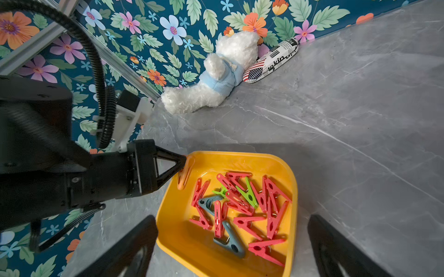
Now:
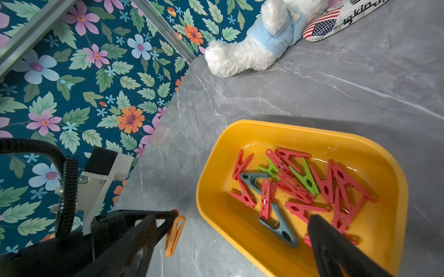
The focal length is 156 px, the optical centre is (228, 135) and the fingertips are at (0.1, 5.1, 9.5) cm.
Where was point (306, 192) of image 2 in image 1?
[248, 206]
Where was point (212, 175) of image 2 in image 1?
[172, 205]
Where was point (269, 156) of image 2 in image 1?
[219, 179]
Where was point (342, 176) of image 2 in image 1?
[272, 187]
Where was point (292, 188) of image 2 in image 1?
[238, 205]
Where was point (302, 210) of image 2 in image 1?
[245, 222]
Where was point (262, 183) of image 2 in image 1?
[214, 205]
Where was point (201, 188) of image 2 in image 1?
[160, 220]
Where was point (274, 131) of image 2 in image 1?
[223, 158]
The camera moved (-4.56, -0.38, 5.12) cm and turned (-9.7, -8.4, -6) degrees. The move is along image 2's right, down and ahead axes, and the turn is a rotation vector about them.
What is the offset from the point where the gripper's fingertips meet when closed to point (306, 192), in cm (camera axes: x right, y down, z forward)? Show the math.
In image 1: (248, 206)
Lens distortion: small
Without the rotation = (248, 206) rotated by (9.7, 8.4, 6) degrees = (264, 180)
Parallax in x = 264 − 306 = -42 px
Pixels from centre = 264 − 228 = 36 px
Depth = (focal length × move right − pixels from centre × move ahead) ÷ parallax = (156 × (-4.56) − 36 × 5.12) ÷ (-42) = (-711.36 − 184.32) ÷ (-42) = -895.68 ÷ (-42) = 21.3 cm
Right of the camera ≈ 10.7 cm
Down from the camera ≈ 7.4 cm
Offset = (right, down, depth) − fingertips = (10.7, 7.4, 21.3) − (0.1, 5.1, 9.5) = (10.6, 2.3, 11.8) cm
Between the fingers? no
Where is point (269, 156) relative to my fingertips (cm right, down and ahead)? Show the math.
In image 1: (219, 179)
Lens distortion: small
Without the rotation = (219, 179) rotated by (9.7, 8.4, 6) degrees = (239, 152)
Parallax in x = 239 − 269 = -30 px
Pixels from centre = 239 − 228 = 11 px
Depth = (focal length × move right − pixels from centre × move ahead) ÷ parallax = (156 × (-4.56) − 11 × 5.12) ÷ (-30) = (-711.36 − 56.32) ÷ (-30) = -767.68 ÷ (-30) = 25.6 cm
Right of the camera = (x − centre x) × depth ÷ focal length = (269 − 228) × 25.6 ÷ 156 = 6.7 cm
Down from the camera = (y − centre y) × depth ÷ focal length = (156 − 135) × 25.6 ÷ 156 = 3.4 cm
Offset = (right, down, depth) − fingertips = (6.7, 3.4, 25.6) − (0.1, 5.1, 9.5) = (6.6, -1.7, 16.1) cm
Between the fingers? no
